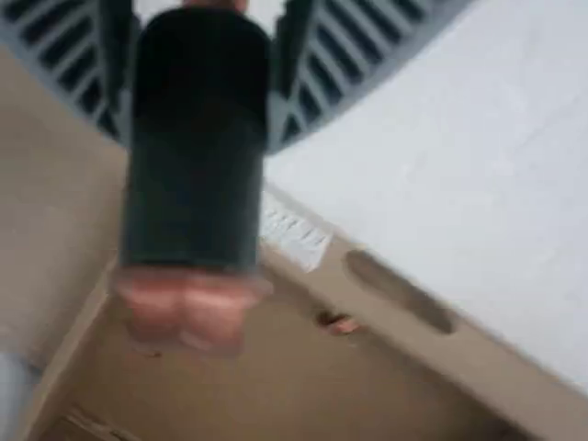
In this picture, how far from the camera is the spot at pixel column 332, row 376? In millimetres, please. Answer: 263 millimetres.
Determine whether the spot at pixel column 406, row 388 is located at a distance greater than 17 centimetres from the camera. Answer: Yes.
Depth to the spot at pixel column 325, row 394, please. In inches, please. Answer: About 10.2 inches.
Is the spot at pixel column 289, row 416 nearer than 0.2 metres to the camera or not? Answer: No.
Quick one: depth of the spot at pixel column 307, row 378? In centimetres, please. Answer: The camera is 26.2 centimetres from the spot at pixel column 307, row 378.
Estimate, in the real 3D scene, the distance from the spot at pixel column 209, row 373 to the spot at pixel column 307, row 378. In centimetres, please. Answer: Around 6.1 centimetres, point to point.
